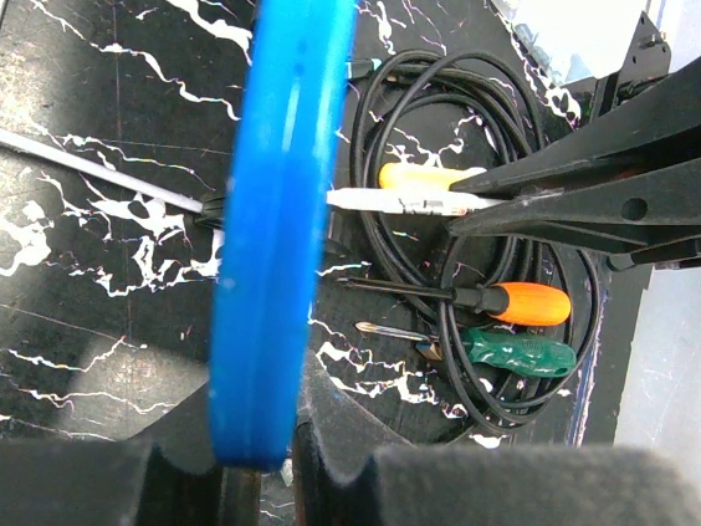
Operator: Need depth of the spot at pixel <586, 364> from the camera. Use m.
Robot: Close to 0.427 meters.
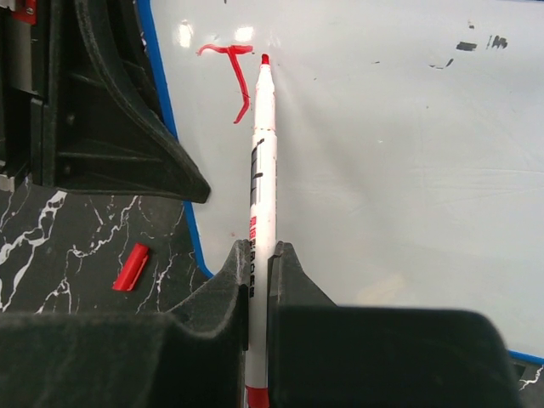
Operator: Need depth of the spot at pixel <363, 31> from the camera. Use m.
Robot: Close to 0.138 meters.
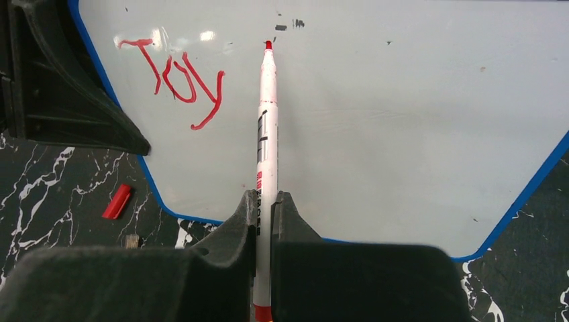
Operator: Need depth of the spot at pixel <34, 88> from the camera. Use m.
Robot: Close to 0.184 meters.
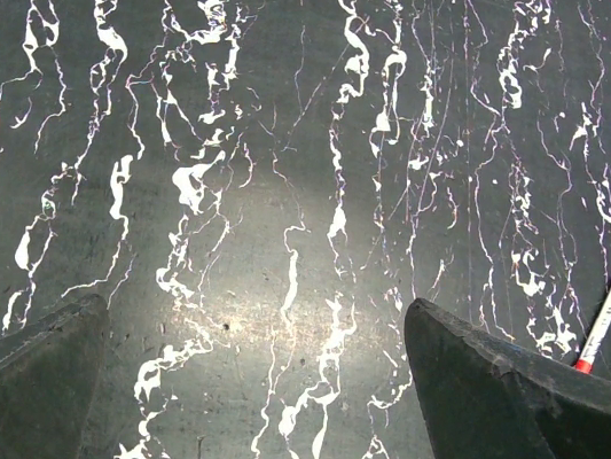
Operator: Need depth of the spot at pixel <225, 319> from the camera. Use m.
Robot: Close to 0.365 meters.
